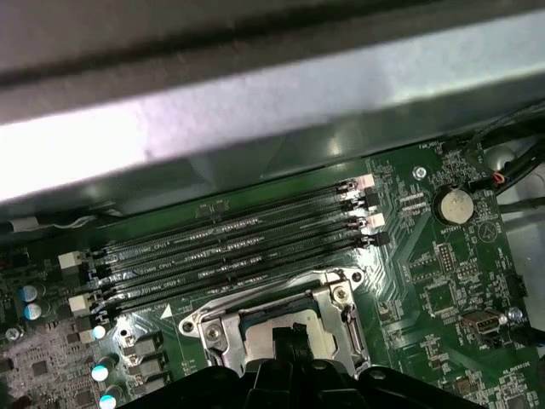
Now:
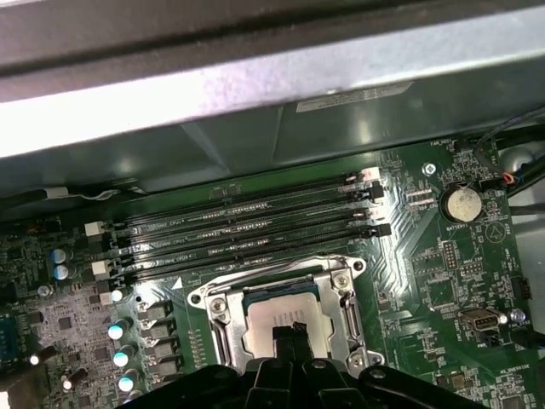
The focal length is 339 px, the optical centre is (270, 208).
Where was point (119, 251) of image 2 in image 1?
[99, 282]
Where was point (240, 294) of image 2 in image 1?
[236, 317]
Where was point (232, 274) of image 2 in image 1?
[225, 297]
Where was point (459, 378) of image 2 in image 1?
[464, 383]
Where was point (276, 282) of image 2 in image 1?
[273, 301]
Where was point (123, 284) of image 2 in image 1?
[106, 318]
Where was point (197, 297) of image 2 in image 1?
[190, 325]
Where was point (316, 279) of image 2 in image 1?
[315, 294]
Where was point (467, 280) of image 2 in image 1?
[465, 282]
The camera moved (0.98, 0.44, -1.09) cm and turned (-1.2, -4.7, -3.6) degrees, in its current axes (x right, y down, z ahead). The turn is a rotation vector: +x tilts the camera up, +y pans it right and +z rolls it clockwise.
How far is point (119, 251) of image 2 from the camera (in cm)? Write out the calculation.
Match in image 1: (99, 282)
Lens distortion: small
Without the rotation = (99, 282) rotated by (1.2, 4.7, 3.6) degrees = (129, 262)
Shift in y = 262 - 251 = 11 px
Pixels from centre = 262 - 208 = 54 px
Depth = (focal length * move down - pixels from centre * move ahead) / shift = (339 * 0.44 - 54 * (-1.09)) / 11 = (149.16 - (-58.86)) / 11 = 208.02 / 11 = 18.9 cm
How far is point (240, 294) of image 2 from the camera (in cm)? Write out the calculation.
Match in image 1: (236, 317)
Lens distortion: small
Without the rotation = (236, 317) rotated by (1.2, 4.7, 3.6) degrees = (258, 307)
Shift in x = 258 - 240 = 18 px
Pixels from centre = 258 - 270 = -12 px
Depth = (focal length * move right - pixels from centre * move ahead) / shift = (339 * 0.98 - (-12) * (-1.09)) / 18 = (332.22 - 13.08) / 18 = 319.14 / 18 = 17.7 cm
